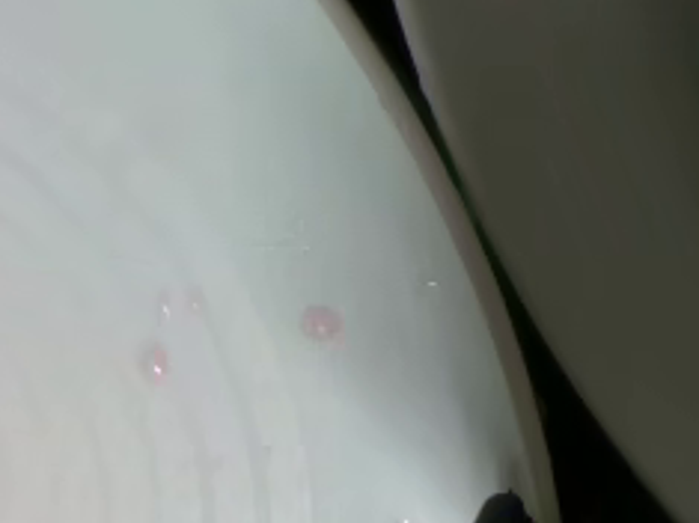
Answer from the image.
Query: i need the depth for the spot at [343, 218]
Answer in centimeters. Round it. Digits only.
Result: 10
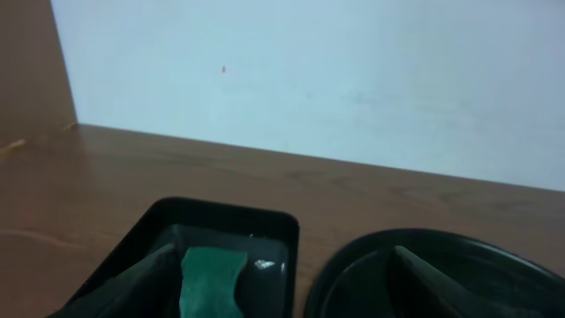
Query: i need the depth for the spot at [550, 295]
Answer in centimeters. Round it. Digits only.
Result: 34
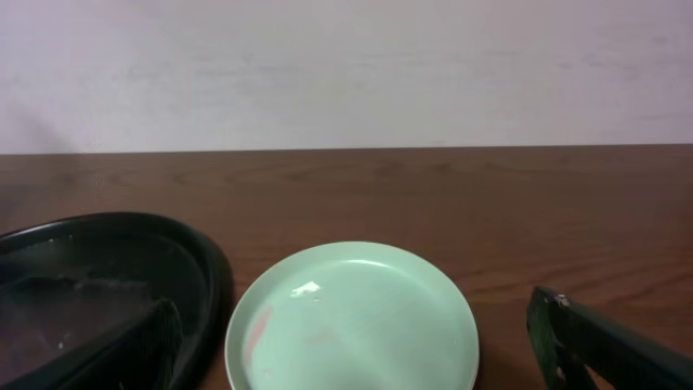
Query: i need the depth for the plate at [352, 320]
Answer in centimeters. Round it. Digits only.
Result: 29
